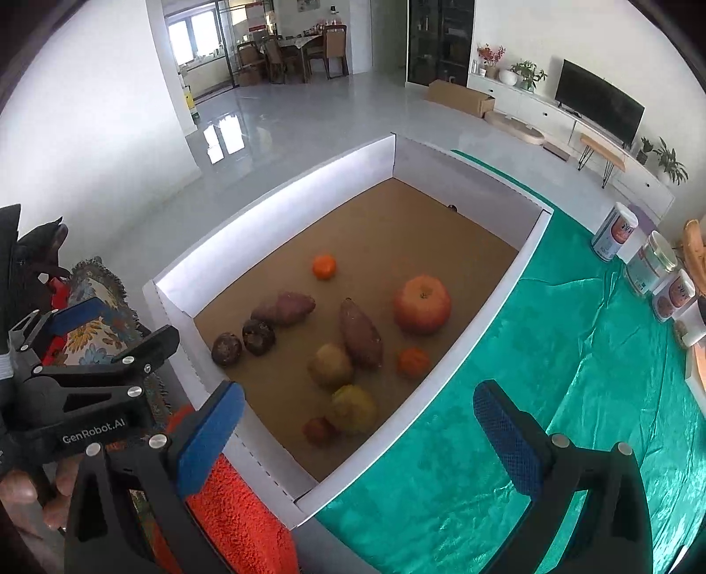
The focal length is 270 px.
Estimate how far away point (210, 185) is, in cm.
149.2
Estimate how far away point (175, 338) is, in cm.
13.6
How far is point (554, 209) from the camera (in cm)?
45.7
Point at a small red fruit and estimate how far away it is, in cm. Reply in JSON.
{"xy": [319, 430], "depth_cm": 24.8}
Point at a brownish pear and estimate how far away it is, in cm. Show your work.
Location: (331, 365)
Opposite edges: (310, 377), (349, 357)
Size in pixels = sqrt((349 - 310)**2 + (377 - 357)**2) = 44 px
Actual size ~ 4.7 cm
Distance = focal length * actual size / size in pixels = 270 * 4.7 / 44 = 28.8 cm
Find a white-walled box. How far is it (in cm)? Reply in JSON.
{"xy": [272, 207], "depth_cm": 34.6}
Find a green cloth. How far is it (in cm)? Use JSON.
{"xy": [572, 379], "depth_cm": 27.9}
